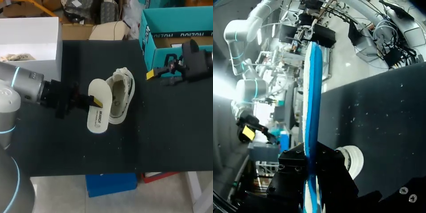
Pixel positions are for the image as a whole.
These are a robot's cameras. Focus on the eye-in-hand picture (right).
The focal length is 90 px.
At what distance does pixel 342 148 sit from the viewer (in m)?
0.195

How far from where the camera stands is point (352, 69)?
1246mm

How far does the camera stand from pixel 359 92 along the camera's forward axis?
0.748 feet

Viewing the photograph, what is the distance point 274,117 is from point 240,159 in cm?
358.0

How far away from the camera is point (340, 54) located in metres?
1.548

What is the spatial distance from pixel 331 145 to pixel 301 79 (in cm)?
316.9

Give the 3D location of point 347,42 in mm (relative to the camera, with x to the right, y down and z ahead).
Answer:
(533, -1174, 1366)

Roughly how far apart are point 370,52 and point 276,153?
215.6 cm

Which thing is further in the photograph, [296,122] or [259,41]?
[259,41]

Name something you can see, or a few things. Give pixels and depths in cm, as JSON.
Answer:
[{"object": "insole", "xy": [312, 102], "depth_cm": 7.3}]

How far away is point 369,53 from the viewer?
722 mm

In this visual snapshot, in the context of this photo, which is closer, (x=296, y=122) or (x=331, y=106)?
(x=331, y=106)

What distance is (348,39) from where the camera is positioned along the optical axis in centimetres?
134.5

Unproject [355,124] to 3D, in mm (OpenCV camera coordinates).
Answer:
(93, 46, 227)

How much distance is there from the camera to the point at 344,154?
0.177 metres

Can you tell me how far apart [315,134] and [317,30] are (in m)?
2.183

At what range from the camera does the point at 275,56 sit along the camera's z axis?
4.845 feet

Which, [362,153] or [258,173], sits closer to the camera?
[362,153]
